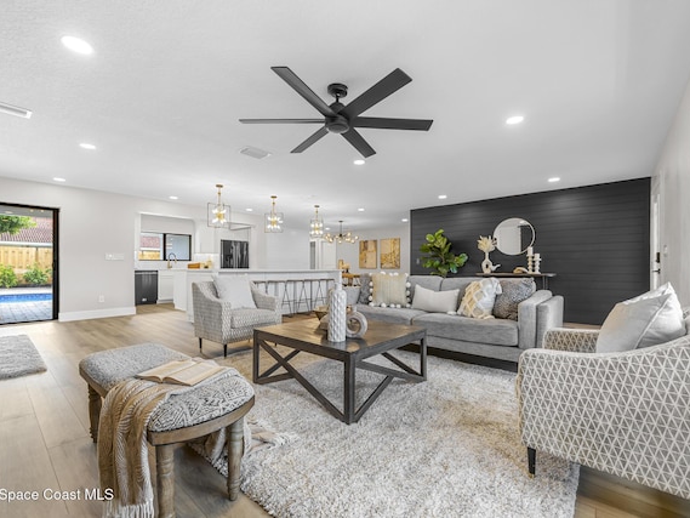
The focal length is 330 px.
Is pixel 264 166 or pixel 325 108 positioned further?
pixel 264 166

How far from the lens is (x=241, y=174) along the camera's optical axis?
506 centimetres

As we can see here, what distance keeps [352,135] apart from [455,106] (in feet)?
3.36

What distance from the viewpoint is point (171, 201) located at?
7354mm

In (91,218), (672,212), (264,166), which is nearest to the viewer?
(672,212)

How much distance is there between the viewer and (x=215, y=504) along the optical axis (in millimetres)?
1376

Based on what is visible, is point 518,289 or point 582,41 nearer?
point 582,41

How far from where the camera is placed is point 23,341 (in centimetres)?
412

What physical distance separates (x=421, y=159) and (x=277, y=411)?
11.7ft

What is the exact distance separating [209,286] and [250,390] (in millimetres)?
2696

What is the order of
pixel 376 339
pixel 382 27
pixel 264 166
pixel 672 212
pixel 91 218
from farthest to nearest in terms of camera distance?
1. pixel 91 218
2. pixel 264 166
3. pixel 672 212
4. pixel 376 339
5. pixel 382 27

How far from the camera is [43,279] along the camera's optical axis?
594 cm

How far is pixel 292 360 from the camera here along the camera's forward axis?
3333mm

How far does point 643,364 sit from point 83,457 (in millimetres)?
2598

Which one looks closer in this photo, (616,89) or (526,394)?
(526,394)

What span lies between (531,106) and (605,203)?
397 cm

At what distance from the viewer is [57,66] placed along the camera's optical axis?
2.32 meters

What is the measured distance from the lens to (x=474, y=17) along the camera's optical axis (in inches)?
74.9

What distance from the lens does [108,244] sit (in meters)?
6.39

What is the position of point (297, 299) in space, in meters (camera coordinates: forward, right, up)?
(6.68, -0.97, -0.81)

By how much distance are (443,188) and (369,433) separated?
5074 millimetres

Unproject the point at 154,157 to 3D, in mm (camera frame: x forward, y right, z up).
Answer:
(4283, -2504, 1336)

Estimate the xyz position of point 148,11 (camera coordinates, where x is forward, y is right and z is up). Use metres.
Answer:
(1.82, -1.10, 1.38)
